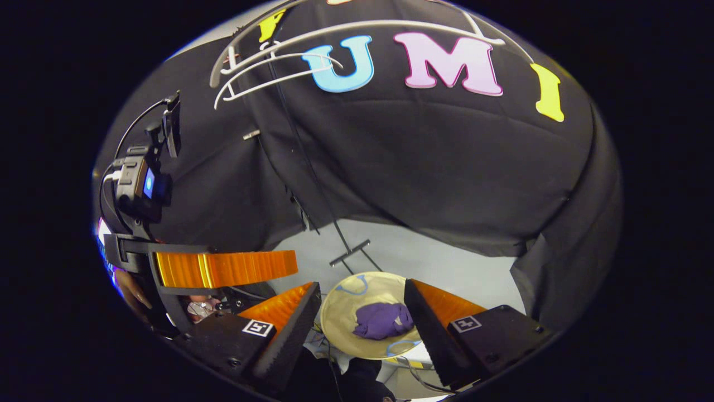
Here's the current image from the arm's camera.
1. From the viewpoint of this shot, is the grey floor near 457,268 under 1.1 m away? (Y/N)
Y
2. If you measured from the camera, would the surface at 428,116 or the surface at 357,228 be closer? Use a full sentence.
Between the surface at 357,228 and the surface at 428,116, the nearer to the camera turns out to be the surface at 428,116.
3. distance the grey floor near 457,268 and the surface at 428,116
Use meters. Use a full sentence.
The distance separating the grey floor near 457,268 and the surface at 428,116 is roughly 0.754 m.
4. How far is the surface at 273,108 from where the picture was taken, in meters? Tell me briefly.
The depth at the surface at 273,108 is 0.721 m.
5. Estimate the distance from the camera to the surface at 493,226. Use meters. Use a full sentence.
The z-distance from the camera to the surface at 493,226 is 0.728 m.
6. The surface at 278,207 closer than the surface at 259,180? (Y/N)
N
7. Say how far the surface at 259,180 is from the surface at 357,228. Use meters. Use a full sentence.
The vector from the surface at 259,180 to the surface at 357,228 has a length of 0.687 m.
